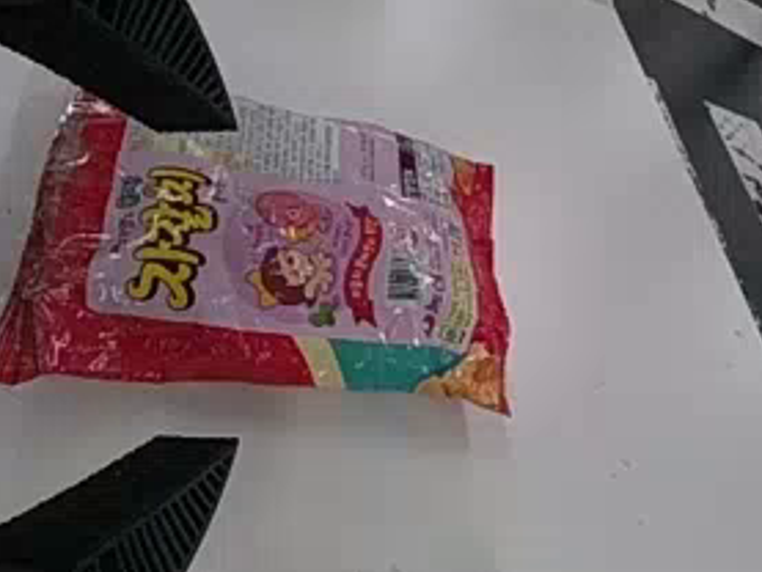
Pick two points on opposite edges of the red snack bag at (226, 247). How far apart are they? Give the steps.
Actual size ≈ 21.8 cm
Edge pixels: (30, 236), (492, 264)
Size in the image = √((492 − 30)² + (264 − 236)²) = 463 px
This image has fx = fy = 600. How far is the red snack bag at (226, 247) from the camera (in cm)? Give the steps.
Distance from the camera = focal length × actual size ÷ size in the image = 600 × 21.8 ÷ 463 = 28.3 cm
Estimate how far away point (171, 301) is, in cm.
24.6
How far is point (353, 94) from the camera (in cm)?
42.7
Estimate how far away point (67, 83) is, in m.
0.32
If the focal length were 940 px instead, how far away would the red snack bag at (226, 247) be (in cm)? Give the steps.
Distance from the camera = focal length × actual size ÷ size in the image = 940 × 21.8 ÷ 463 = 44.3 cm
